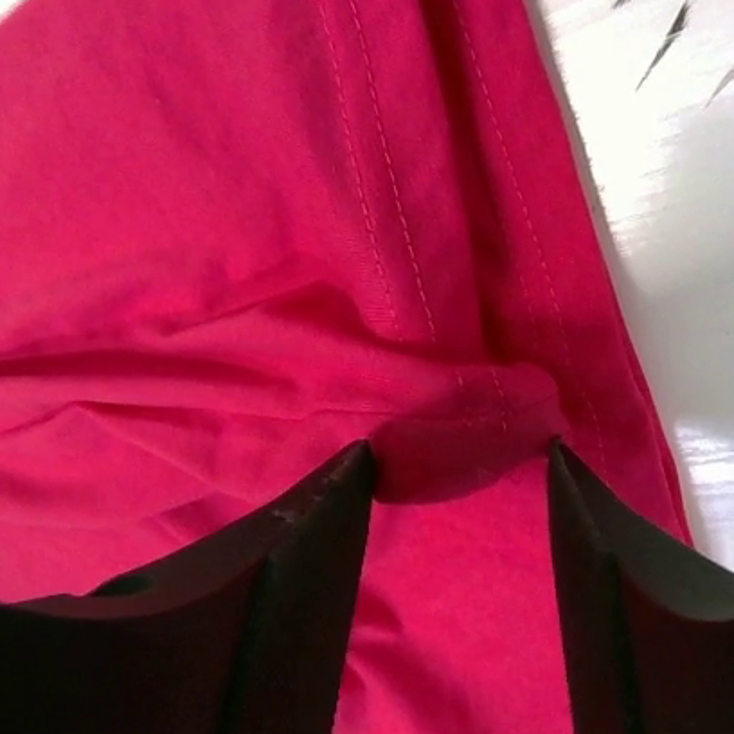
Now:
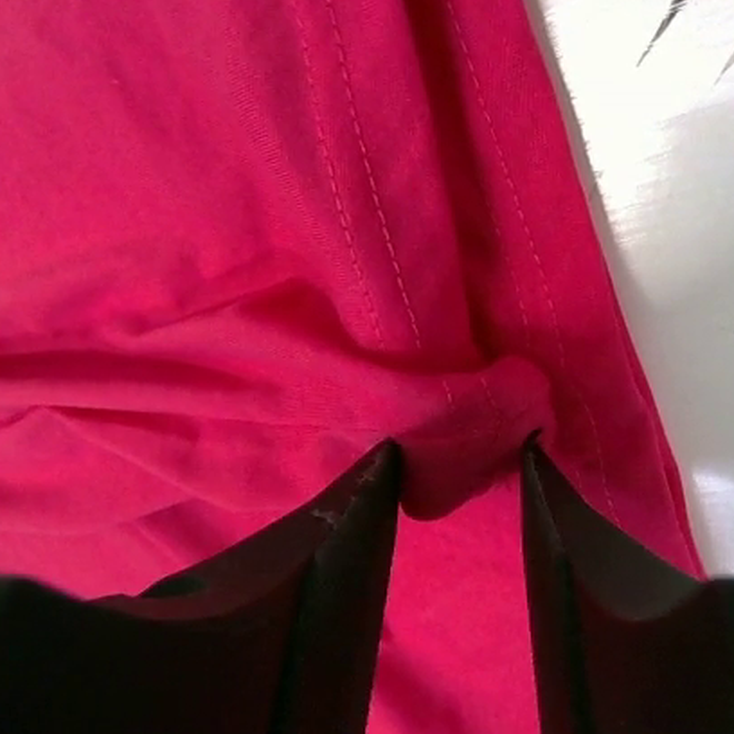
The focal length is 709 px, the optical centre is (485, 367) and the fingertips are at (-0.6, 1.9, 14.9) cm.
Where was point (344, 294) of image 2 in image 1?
[366, 293]
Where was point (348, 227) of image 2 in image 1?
[372, 230]
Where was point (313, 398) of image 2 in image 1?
[333, 393]
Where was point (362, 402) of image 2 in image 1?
[379, 397]
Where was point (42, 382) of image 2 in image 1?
[75, 379]
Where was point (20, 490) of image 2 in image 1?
[49, 485]
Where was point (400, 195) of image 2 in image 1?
[420, 201]
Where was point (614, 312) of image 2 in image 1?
[615, 314]
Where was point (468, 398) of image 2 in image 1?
[479, 394]
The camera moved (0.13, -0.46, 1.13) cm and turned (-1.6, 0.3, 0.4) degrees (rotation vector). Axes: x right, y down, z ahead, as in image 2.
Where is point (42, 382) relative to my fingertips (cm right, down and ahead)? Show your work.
Same point in image 1: (75, 379)
Lens distortion: small
Corrected for the turn = (75, 379) rotated by (1.6, -0.3, -0.4) degrees = (70, 362)
Disparity in x = 70 - 42 = 28 px
Pixels from centre = 70 - 485 = -415 px
Depth = (focal length × move right - pixels from centre × move ahead) / disparity = (709 × 0.13 - (-415) × 1.13) / 28 = (92.17 - (-468.95)) / 28 = 561.12 / 28 = 20.0 cm
Right of the camera ≈ -12.7 cm
Down from the camera ≈ 0.4 cm
Offset = (right, down, depth) - fingertips = (-12.7, 0.4, 20.0) - (-0.6, 1.9, 14.9) = (-12.1, -1.5, 5.1) cm
Between the fingers? no
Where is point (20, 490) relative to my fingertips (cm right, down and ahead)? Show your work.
Same point in image 1: (49, 485)
Lens distortion: small
Corrected for the turn = (49, 485) rotated by (1.6, -0.3, -0.4) degrees = (47, 468)
Disparity in x = 47 - 20 = 27 px
Pixels from centre = 47 - 485 = -438 px
Depth = (focal length × move right - pixels from centre × move ahead) / disparity = (709 × 0.13 - (-438) × 1.13) / 27 = (92.17 - (-494.94)) / 27 = 587.11 / 27 = 21.7 cm
Right of the camera ≈ -14.4 cm
Down from the camera ≈ 3.8 cm
Offset = (right, down, depth) - fingertips = (-14.4, 3.8, 21.7) - (-0.6, 1.9, 14.9) = (-13.8, 1.9, 6.8) cm
Between the fingers? no
